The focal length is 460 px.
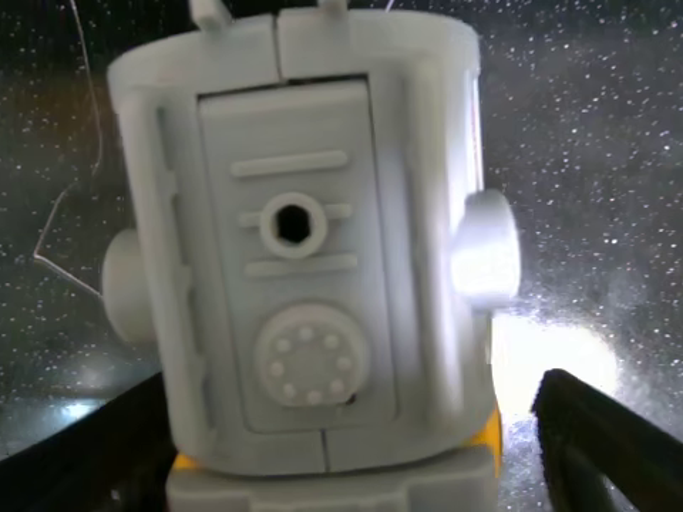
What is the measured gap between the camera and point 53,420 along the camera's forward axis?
0.122m

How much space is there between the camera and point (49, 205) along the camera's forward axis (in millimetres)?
114

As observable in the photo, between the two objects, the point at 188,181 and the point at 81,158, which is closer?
the point at 188,181

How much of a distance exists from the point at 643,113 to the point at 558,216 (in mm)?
30

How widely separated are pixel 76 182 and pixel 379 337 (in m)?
0.090

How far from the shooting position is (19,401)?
0.397 ft

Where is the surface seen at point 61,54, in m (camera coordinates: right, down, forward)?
(-0.066, -0.048, 0.109)

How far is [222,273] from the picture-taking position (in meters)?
0.064

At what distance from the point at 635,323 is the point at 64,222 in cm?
14.4

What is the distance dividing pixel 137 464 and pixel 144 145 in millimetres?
44

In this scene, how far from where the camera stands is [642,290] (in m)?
0.112

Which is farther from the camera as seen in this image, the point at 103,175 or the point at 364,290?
the point at 103,175

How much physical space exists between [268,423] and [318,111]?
0.044 meters

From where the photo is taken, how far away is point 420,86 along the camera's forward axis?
0.196ft

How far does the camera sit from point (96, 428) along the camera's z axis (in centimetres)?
6.4

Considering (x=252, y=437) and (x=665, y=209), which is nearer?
(x=252, y=437)

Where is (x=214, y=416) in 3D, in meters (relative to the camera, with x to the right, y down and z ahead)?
(-0.019, 0.023, 0.067)

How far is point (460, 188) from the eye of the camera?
63 mm

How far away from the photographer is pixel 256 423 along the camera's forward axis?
0.219 feet

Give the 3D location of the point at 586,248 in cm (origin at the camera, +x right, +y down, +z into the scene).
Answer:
(6.0, -0.2, 11.1)

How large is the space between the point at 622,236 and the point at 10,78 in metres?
0.152
